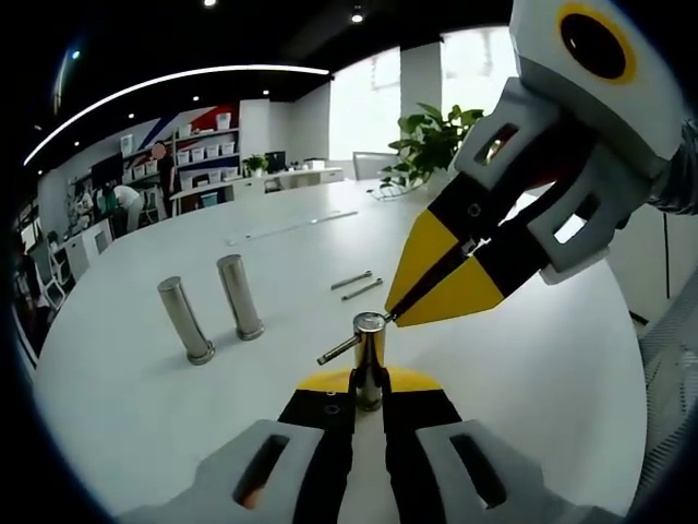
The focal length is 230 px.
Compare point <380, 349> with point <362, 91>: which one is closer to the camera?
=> point <380, 349>
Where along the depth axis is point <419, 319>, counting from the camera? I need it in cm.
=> 9.2
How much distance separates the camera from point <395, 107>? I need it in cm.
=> 277.4
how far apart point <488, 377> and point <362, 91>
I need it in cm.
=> 428.6
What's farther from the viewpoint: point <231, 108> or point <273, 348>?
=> point <231, 108>
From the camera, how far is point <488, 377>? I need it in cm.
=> 12.8
